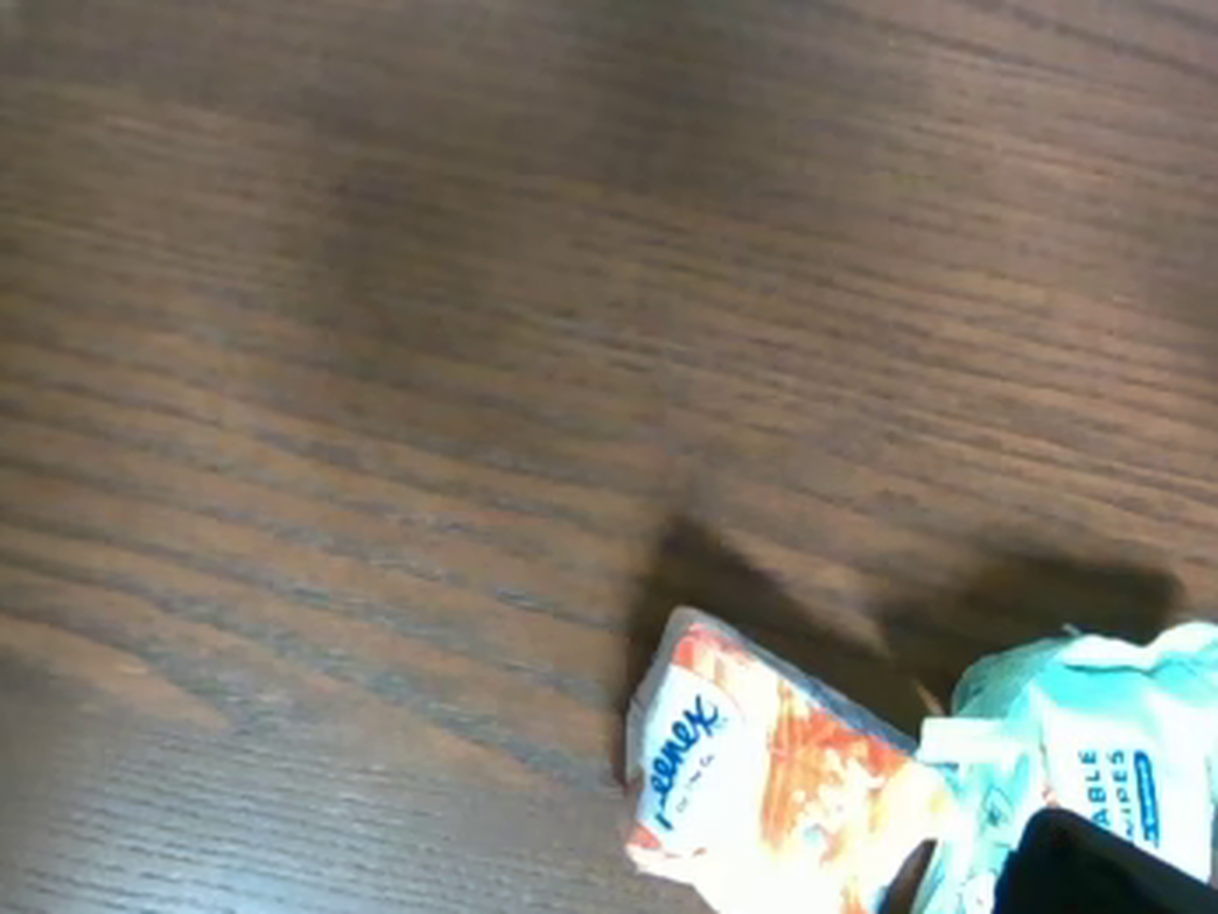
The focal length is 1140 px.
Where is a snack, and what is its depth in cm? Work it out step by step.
Position in the image: (785, 800)
Edges: (630, 719), (891, 877)
Size in the image = sqrt((891 - 630)^2 + (877 - 719)^2) = 305 px
Real size: about 5.7 cm
Distance from the camera = focal length * real size / size in the image = 1140 * 5.7 / 305 = 21.3 cm
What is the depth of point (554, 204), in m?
0.27
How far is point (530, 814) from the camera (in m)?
0.26
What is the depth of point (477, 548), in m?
0.26
